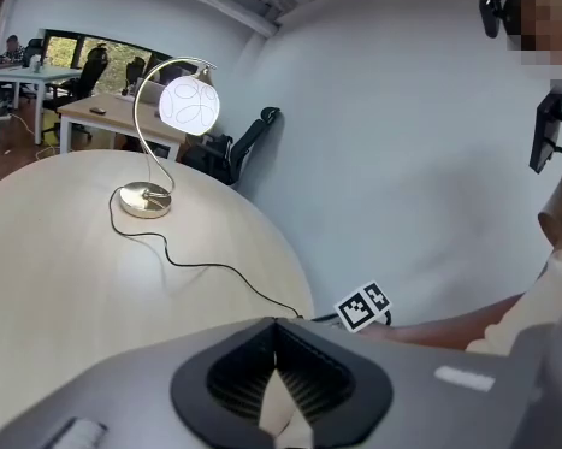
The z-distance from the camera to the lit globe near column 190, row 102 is 300 mm.
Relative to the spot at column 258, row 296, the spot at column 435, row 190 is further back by 159 mm.
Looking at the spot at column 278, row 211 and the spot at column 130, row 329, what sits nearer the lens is the spot at column 130, row 329.
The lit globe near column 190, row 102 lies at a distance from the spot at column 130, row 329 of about 434 mm.
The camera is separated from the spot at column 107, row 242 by 301 mm.
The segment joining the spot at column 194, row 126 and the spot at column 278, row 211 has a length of 1019 mm.
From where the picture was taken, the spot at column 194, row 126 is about 339 mm away.
